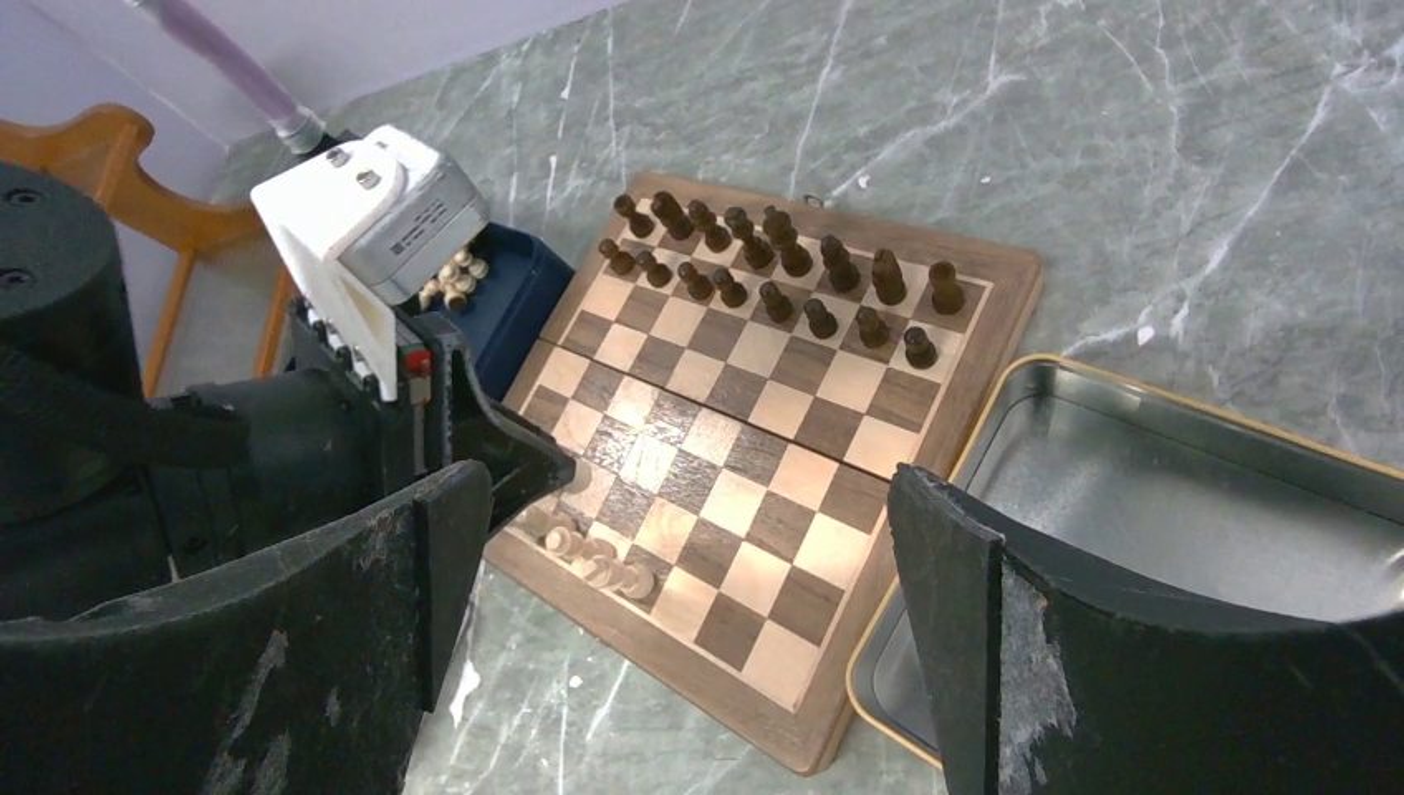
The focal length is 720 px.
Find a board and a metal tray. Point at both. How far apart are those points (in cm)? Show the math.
Board: pixel (739, 423), depth ≈ 41.1 cm
Metal tray: pixel (1235, 512), depth ≈ 31.8 cm
Difference across the image ≈ 22.2 cm
Depth difference = 41.1 - 31.8 = 9.3 cm
Total distance = √(difference across the image² + depth difference²) = √(22.2² + 9.3²) = 24.1 cm
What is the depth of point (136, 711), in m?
0.06
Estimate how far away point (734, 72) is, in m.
0.56
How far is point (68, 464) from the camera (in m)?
0.16
